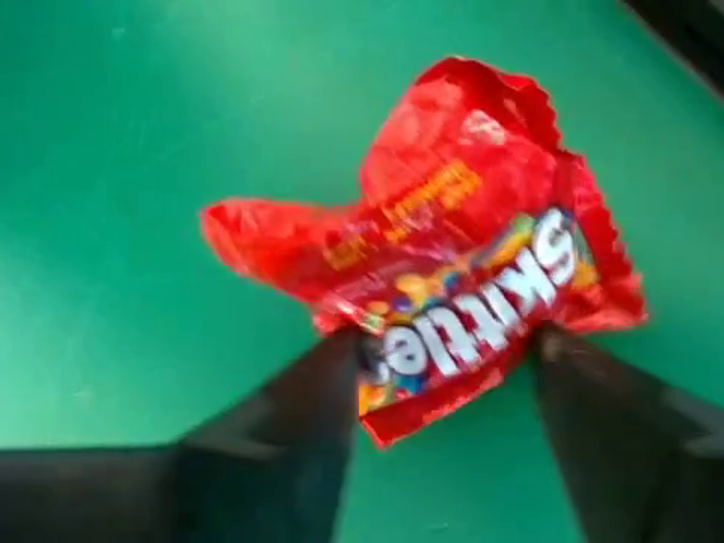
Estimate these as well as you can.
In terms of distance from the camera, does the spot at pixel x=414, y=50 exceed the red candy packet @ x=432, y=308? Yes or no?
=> yes
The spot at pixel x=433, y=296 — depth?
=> 9.4 centimetres
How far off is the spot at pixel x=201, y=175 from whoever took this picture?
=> 12.9 centimetres
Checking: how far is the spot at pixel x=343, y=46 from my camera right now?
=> 11.9 centimetres
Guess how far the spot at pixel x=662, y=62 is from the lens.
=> 10.1 centimetres
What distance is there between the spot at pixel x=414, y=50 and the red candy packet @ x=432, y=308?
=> 6.3 centimetres
